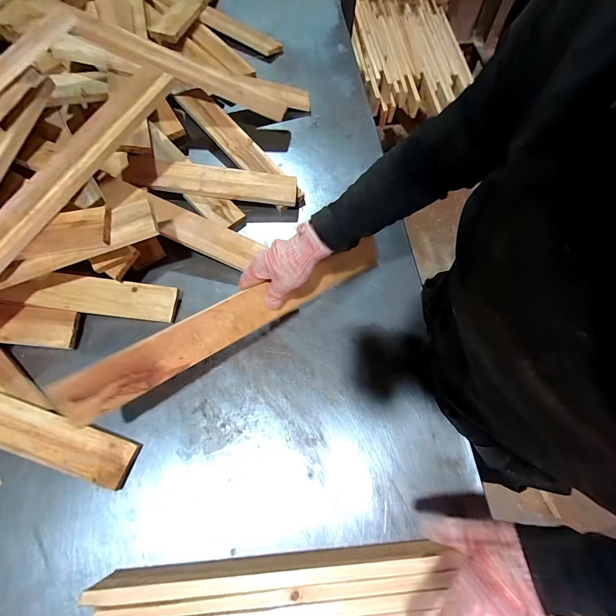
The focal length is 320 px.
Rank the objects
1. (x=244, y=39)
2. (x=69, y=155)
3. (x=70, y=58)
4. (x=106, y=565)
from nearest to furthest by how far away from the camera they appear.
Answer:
1. (x=106, y=565)
2. (x=69, y=155)
3. (x=70, y=58)
4. (x=244, y=39)

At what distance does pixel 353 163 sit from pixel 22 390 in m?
0.72

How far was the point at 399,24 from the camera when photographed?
124.6 centimetres

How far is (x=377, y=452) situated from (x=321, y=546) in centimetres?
14.1

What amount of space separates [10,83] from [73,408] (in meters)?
0.49

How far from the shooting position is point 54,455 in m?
0.42

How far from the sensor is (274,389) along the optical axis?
494 mm

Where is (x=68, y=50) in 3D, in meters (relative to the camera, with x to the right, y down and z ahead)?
(-0.452, -0.485, 0.598)

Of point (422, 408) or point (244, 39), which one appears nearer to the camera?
point (422, 408)

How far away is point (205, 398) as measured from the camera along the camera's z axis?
19.12 inches

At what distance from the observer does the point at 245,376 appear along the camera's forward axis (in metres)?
0.50

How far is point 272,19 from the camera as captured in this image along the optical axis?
2.847ft

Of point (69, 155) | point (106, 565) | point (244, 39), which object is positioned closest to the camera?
point (106, 565)

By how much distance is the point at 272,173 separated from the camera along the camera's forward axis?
2.061ft

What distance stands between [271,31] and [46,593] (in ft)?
3.99

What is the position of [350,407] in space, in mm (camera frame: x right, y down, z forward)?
(65, 154, 487)

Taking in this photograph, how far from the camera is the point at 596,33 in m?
0.14

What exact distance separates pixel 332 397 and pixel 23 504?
0.44 metres

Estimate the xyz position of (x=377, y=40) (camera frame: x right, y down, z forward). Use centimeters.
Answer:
(24.5, -95.1, 112.5)

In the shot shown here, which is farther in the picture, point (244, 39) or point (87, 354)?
point (244, 39)

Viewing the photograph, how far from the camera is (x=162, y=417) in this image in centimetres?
47.2

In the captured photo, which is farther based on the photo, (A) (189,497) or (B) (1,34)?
(B) (1,34)

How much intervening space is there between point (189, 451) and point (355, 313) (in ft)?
1.09
